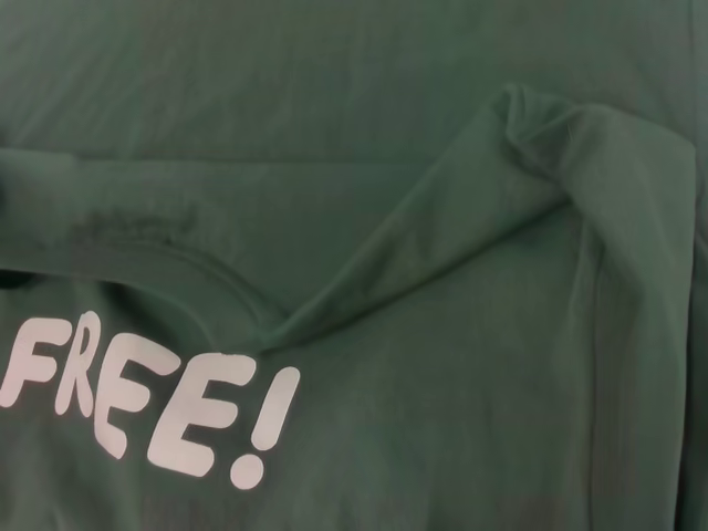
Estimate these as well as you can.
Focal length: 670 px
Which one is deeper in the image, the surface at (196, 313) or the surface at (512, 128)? the surface at (196, 313)
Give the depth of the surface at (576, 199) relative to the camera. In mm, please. about 233 mm
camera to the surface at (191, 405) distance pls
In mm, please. about 295 mm
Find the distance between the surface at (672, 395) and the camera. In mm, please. about 201 mm
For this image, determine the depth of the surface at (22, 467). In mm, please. about 333 mm
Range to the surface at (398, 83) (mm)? about 310 mm
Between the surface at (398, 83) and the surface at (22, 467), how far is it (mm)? about 261 mm
